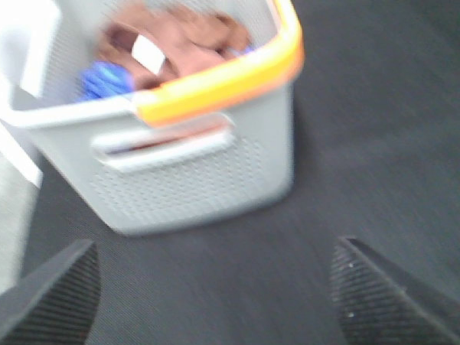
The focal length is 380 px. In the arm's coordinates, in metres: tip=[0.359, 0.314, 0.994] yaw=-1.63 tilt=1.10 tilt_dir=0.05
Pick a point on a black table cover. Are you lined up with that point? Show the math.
Black table cover: pixel (368, 115)
Going straight down, the gripper lands: below the picture
Error right in the picture ≈ 0.158 m
Error up in the picture ≈ 0.324 m
Picture right, in the arm's axes = (cos(yaw), sin(yaw)) = (cos(-1.63), sin(-1.63)) = (-0.059, -0.998)
Picture up, in the arm's axes = (-sin(yaw), cos(yaw)) = (0.998, -0.059)
Move = error right · picture right + error up · picture up = 0.158 · (-0.059, -0.998) + 0.324 · (0.998, -0.059) = (0.314, -0.177) m
New position = tip + move = (0.359, 0.314) + (0.314, -0.177) = (0.673, 0.137) m
Length of the move = √(0.314² + (-0.177)²) = 0.360 m
Lined up (within 0.02 m)? 0.360 ≥ 0.02, so no
